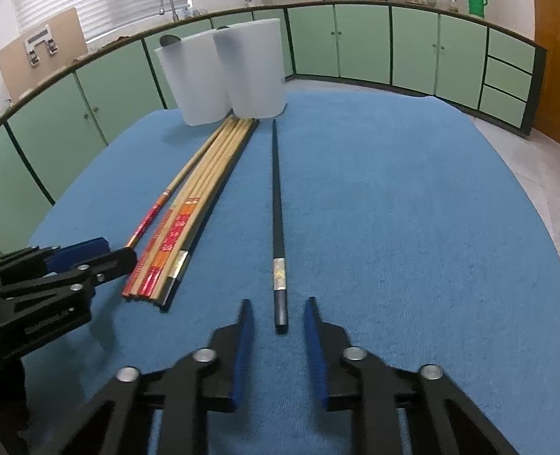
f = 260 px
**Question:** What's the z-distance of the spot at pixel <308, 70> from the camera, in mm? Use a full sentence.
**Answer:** The z-distance from the camera to the spot at pixel <308, 70> is 2096 mm.

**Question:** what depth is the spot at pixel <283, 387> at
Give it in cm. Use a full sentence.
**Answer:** In camera coordinates, the spot at pixel <283, 387> has a depth of 10.0 cm.

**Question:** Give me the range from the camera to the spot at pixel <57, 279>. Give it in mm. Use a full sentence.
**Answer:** The spot at pixel <57, 279> appears at a camera distance of 93 mm.

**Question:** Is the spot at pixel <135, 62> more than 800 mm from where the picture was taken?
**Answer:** Yep.

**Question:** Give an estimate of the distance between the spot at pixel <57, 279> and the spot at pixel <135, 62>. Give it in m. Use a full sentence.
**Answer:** In the real scene, the spot at pixel <57, 279> and the spot at pixel <135, 62> are separated by 1.535 m, point to point.

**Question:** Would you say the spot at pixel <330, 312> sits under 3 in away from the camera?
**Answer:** Nope.

